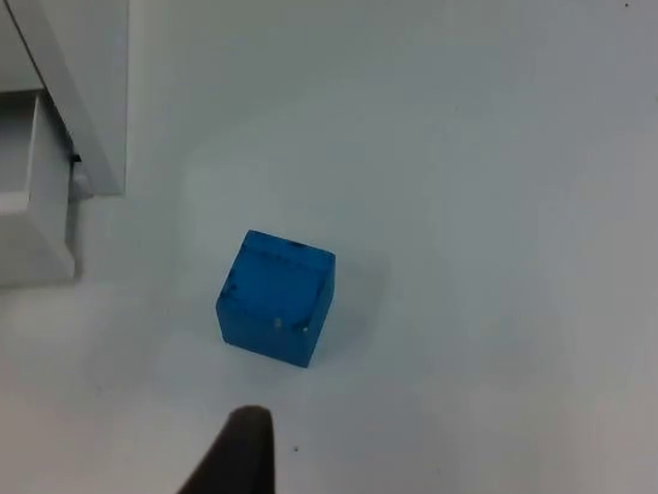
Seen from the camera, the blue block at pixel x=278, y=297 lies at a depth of thirty-seven centimetres.
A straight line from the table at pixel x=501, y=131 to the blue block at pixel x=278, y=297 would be twenty-two centimetres long.
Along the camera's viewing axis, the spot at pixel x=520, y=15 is fifty-six centimetres out.
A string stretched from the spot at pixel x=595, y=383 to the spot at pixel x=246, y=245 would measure twenty centimetres.
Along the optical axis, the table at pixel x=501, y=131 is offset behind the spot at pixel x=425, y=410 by eleven centimetres.
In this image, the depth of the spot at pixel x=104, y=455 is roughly thirty-eight centimetres.
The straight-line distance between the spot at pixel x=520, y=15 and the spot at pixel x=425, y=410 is thirty-two centimetres.
